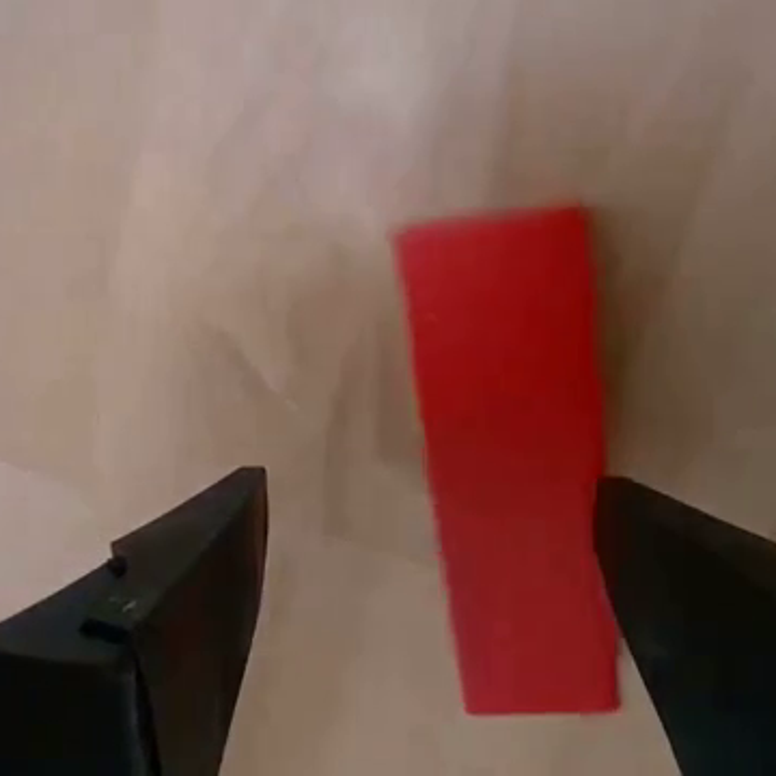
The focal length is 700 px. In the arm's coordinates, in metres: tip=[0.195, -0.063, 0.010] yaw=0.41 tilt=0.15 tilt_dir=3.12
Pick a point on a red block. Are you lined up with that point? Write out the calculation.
Red block: pixel (507, 451)
Where the gripper would land: (447, 477)
Error right in the image ~ 0.010 m
Error up in the image ~ 0.005 m
Image right, in the arm's axes = (cos(yaw), sin(yaw)) = (cos(0.41), sin(0.41)) = (0.917, 0.399)
Image up, in the arm's axes = (-sin(yaw), cos(yaw)) = (-0.399, 0.917)
Move = error right * image right + error up * image up = 0.010 * (0.917, 0.399) + 0.005 * (-0.399, 0.917) = (0.007, 0.009) m
Target = tip + move = (0.195, -0.063) + (0.007, 0.009) = (0.202, -0.054) m
Length of the move = sqrt(0.007**2 + 0.009**2) = 0.011 m
Lined up (within 0.02 m)? 0.011 < 0.02, so yes
